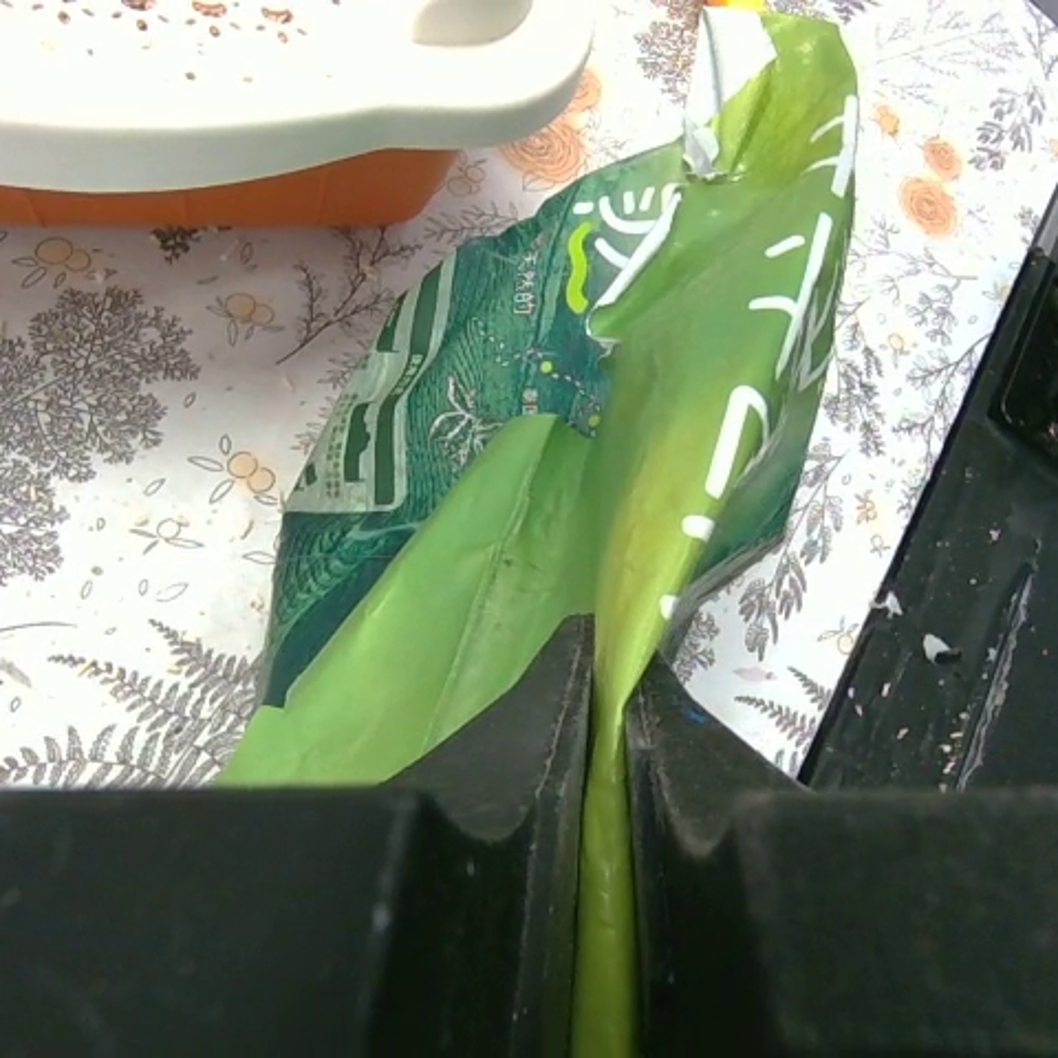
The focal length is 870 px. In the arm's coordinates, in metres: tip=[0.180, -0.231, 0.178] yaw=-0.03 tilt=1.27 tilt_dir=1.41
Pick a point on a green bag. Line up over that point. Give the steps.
Green bag: pixel (567, 435)
Where the gripper would land: (607, 641)
Offset right in the image ≈ 0.001 m
Offset up in the image ≈ 0.054 m
Image right, in the arm's axes = (cos(yaw), sin(yaw)) = (cos(-0.03), sin(-0.03)) = (1.000, -0.030)
Image up, in the arm's axes = (-sin(yaw), cos(yaw)) = (0.030, 1.000)
Move = offset right * image right + offset up * image up = 0.001 * (1.000, -0.030) + 0.054 * (0.030, 1.000) = (0.003, 0.054) m
Goal = tip + move = (0.180, -0.231) + (0.003, 0.054) = (0.183, -0.177) m
Distance to move = sqrt(0.003^2 + 0.054^2) = 0.054 m
Lined up to begin with (within 0.02 m)? 0.054 >= 0.02, so no
